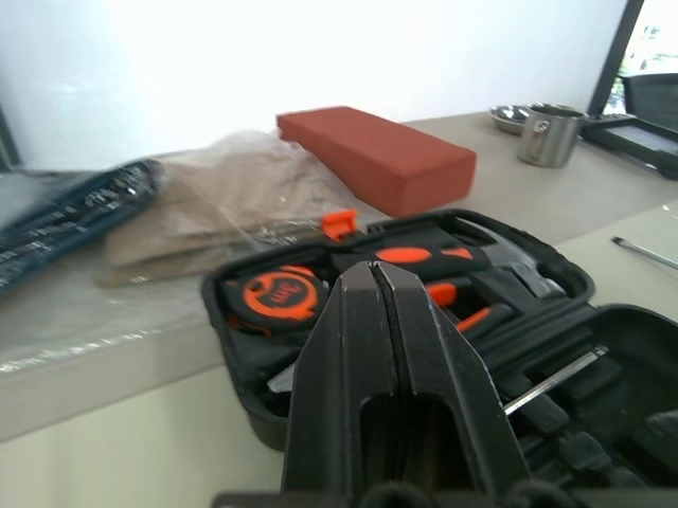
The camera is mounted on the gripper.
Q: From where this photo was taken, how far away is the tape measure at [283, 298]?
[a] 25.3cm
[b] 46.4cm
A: [a]
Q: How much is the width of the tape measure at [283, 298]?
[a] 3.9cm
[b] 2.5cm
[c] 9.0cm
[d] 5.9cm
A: [d]
